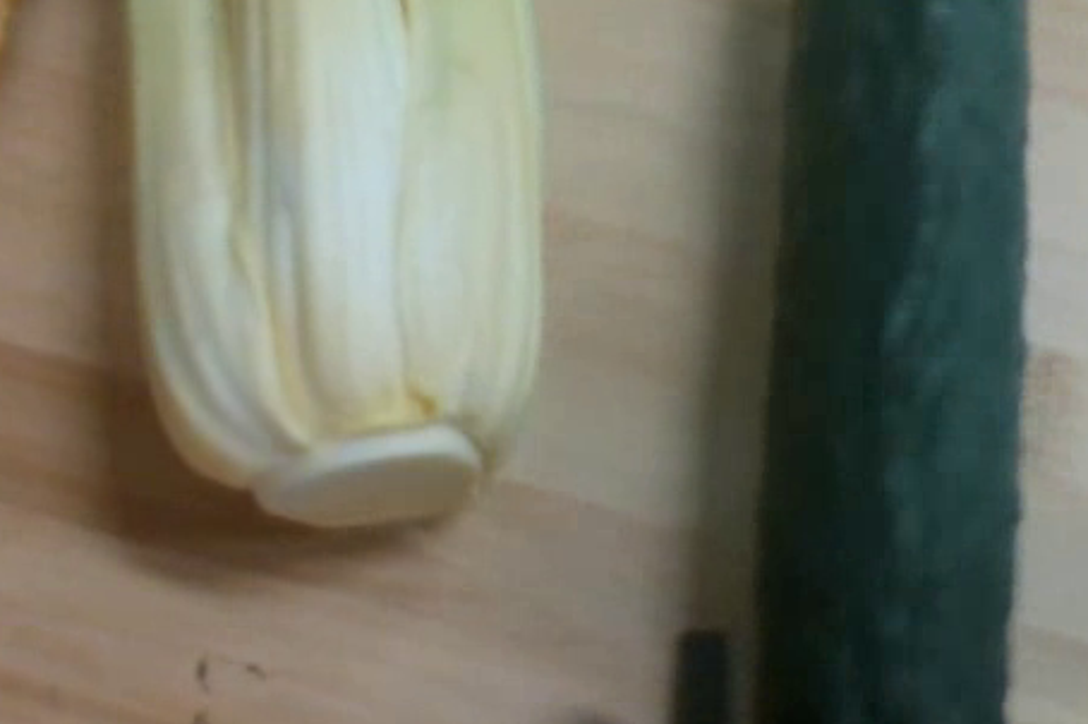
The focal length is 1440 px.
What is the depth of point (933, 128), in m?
0.205
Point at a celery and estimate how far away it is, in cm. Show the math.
Location: (336, 173)
Edges: (132, 198), (539, 180)
Size in pixels = sqrt((539 - 132)**2 + (198 - 180)**2) = 407 px
Actual size ~ 5.6 cm
Distance from the camera = focal length * actual size / size in pixels = 1440 * 5.6 / 407 = 19.8 cm
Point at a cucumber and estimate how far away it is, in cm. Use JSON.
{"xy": [899, 363], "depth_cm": 19.5}
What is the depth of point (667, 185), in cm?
24.7
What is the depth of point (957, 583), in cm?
18.7
